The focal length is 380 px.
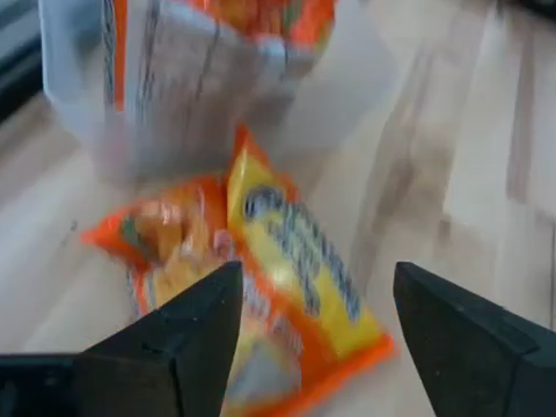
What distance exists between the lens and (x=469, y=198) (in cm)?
26.9

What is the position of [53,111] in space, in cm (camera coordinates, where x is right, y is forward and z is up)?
(-13.9, 23.5, 6.0)

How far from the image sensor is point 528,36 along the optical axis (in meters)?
0.395

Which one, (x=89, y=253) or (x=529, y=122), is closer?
(x=89, y=253)

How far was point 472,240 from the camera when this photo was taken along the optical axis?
0.251 metres

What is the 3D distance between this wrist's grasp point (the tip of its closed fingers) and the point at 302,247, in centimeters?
6.7

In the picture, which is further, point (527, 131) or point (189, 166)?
point (527, 131)

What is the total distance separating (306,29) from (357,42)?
0.189m

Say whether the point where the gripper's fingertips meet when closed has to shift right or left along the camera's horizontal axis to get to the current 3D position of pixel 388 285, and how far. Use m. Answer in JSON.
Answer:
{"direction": "right", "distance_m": 0.054}

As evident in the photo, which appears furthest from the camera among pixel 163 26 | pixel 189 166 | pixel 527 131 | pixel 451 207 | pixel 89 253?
pixel 527 131

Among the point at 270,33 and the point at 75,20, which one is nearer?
the point at 270,33

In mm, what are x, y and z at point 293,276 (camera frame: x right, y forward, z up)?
(7, 169, -30)

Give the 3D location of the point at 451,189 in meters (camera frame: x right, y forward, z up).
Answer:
(0.126, 0.270, 0.014)

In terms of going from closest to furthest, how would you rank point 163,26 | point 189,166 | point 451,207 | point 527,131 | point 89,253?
1. point 163,26
2. point 89,253
3. point 189,166
4. point 451,207
5. point 527,131

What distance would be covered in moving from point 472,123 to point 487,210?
85 millimetres

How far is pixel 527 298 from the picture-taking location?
237 millimetres

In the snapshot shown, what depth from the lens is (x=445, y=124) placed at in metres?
0.302

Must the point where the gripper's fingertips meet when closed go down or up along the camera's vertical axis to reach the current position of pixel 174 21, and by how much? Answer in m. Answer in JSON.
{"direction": "up", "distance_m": 0.087}

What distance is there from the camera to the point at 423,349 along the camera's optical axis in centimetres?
8.7

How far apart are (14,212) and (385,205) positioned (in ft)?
0.717

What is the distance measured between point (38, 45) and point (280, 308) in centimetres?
22.5

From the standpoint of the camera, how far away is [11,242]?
0.636 feet

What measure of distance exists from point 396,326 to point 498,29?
354 millimetres

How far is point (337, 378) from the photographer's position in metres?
0.180

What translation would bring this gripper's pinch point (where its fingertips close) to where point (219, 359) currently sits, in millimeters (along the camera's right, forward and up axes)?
(-25, -27, -13)

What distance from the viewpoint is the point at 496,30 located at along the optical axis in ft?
1.274

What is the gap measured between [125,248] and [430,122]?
0.812 ft
